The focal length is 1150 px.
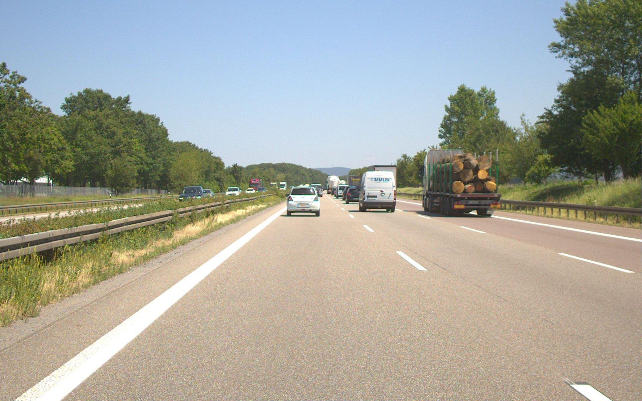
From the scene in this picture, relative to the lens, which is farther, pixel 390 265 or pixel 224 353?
pixel 390 265

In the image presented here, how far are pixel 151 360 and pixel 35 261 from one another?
6407mm

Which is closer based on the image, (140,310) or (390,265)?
(140,310)

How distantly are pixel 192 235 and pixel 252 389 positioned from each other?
24.7 meters

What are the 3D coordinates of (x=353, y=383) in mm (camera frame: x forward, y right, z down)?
(8889, 271, 1439)

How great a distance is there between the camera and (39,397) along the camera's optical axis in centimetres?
826

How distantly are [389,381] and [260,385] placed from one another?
1.01 m

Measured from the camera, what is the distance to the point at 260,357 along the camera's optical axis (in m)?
10.3

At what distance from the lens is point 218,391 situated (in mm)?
8446

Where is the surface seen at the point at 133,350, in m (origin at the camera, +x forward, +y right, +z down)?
(10.62, -1.72, 1.42)

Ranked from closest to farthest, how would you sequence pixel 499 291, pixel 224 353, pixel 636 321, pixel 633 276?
pixel 224 353
pixel 636 321
pixel 499 291
pixel 633 276

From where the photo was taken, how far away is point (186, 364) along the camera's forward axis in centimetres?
988

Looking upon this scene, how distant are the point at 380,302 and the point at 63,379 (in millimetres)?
6723

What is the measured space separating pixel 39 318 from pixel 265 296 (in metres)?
3.49

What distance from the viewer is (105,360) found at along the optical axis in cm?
1034

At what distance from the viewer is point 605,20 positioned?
76756 mm

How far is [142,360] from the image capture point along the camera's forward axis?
10.0 metres

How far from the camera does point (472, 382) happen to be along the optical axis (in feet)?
29.3

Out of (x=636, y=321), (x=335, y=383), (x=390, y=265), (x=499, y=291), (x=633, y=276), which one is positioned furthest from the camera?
(x=390, y=265)

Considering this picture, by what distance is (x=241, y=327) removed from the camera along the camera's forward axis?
40.4 feet

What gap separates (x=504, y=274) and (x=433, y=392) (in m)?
11.9

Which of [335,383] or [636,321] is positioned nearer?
[335,383]

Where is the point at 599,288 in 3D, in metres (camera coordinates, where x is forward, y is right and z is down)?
(17.74, 4.35, 1.42)
